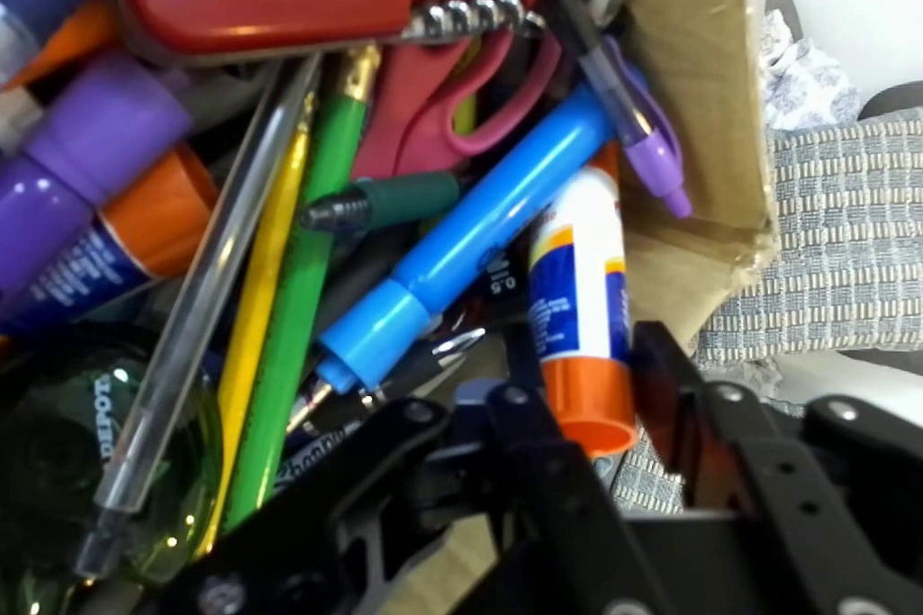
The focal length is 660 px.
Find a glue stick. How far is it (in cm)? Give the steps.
Pixel: (578, 296)
Edge pixels: (530, 304), (626, 298)
Span in the image = √((626 − 530)² + (304 − 298)²) = 96 px
Physical span ≈ 2.4 cm
Depth = focal length × physical span ÷ span in the image = 660 × 2.4 ÷ 96 = 16.5 cm
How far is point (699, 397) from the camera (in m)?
0.128
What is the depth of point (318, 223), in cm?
12.8
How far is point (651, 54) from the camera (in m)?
0.175
